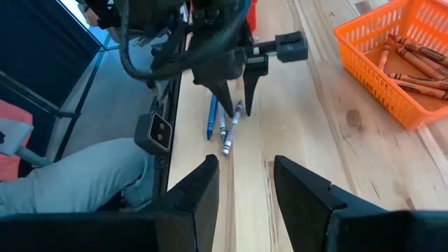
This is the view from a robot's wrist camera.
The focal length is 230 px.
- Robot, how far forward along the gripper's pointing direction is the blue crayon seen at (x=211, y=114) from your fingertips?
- Roughly 230 millimetres
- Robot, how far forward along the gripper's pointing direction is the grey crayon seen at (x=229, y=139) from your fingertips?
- Roughly 188 millimetres
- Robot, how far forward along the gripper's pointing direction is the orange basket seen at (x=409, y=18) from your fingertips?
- Roughly 224 millimetres
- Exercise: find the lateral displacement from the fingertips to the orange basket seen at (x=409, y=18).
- 223 millimetres right
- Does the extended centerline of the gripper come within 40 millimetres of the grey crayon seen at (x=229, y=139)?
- No
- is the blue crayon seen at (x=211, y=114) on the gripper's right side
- No
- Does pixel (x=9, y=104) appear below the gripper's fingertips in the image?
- No
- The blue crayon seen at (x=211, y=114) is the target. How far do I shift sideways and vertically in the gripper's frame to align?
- 37 millimetres left and 48 millimetres down
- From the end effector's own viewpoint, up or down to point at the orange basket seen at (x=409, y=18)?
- Up
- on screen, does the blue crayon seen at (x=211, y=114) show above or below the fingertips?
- Above
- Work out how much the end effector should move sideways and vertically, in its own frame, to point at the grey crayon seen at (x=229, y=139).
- 10 millimetres left and 71 millimetres down
